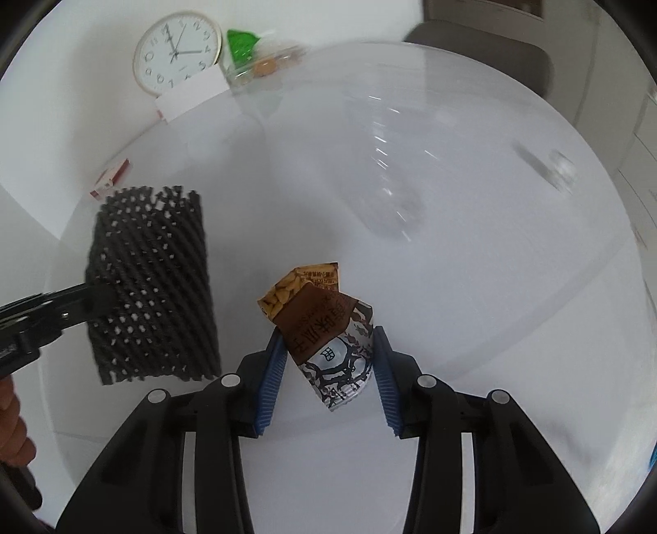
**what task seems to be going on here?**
A gripper seems to be picking up or placing a small brown and white printed packet at a table, with a black mesh item held nearby.

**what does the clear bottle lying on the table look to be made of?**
It looks like clear plastic, though it could be glass.

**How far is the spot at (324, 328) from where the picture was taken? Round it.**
about 11cm

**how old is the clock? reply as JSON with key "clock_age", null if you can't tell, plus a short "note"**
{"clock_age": null, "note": "can't tell the clock's age from a photo"}

